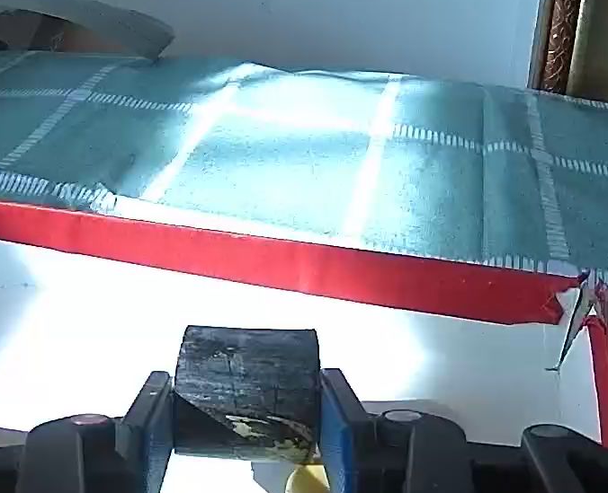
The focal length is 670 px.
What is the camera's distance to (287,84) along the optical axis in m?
0.392

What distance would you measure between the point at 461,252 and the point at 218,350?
0.161 m

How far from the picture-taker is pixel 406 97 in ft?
1.270

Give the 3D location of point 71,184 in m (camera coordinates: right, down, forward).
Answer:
(-0.108, -0.029, 0.299)

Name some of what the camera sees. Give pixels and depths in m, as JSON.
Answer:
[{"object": "dark block", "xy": [247, 392], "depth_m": 0.130}]

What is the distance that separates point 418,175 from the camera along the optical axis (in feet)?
1.058

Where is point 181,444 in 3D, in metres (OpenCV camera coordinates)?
(-0.024, 0.039, 0.128)

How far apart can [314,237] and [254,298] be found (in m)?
0.063

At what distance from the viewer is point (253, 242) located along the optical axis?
222 millimetres

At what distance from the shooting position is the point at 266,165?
32.3 cm

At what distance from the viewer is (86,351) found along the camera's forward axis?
0.211 metres

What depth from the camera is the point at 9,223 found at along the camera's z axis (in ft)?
0.781

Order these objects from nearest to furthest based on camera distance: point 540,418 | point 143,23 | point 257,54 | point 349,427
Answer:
point 349,427, point 540,418, point 143,23, point 257,54

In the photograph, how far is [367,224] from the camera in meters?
0.289

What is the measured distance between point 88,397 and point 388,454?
0.129m

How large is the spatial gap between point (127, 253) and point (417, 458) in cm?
16.9

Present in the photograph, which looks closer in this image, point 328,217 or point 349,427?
point 349,427

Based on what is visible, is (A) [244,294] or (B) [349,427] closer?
(B) [349,427]
